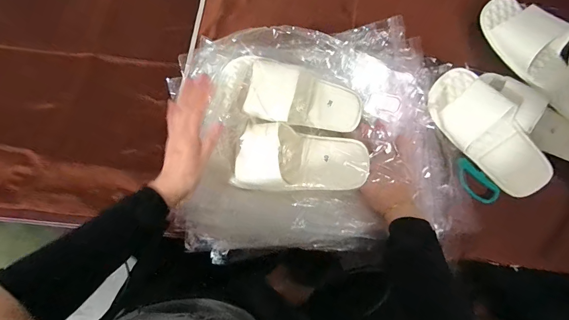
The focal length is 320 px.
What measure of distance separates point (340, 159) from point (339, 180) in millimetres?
33

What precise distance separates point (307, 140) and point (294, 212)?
117 mm

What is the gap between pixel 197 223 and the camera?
1.684 feet

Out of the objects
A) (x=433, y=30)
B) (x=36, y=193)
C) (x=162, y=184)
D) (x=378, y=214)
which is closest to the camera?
(x=162, y=184)

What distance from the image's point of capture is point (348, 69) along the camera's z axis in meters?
0.54

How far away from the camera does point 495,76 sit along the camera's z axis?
0.56 meters

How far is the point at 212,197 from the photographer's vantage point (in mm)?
513

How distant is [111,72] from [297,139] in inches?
14.20

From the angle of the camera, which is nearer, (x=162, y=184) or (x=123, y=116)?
(x=162, y=184)

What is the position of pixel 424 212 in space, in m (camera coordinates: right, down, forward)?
(0.224, 0.084, 0.512)

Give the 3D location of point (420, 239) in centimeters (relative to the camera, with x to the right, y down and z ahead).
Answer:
(20.0, 11.6, 46.9)

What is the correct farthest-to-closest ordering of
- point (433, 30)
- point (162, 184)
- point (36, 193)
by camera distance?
point (433, 30)
point (36, 193)
point (162, 184)

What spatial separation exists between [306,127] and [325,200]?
12.3cm

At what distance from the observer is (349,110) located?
1.786 ft

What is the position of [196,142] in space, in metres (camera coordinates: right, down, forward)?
(-0.118, -0.023, 0.429)

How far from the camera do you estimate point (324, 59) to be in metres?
0.54

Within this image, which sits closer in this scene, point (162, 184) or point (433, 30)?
point (162, 184)

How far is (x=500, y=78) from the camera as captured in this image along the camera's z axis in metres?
0.55

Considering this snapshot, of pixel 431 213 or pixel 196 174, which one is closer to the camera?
pixel 196 174

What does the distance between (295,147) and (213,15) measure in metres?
0.34

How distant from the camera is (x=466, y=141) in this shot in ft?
1.71

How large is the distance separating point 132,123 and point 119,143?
0.04 meters

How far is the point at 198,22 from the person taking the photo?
63.3 centimetres
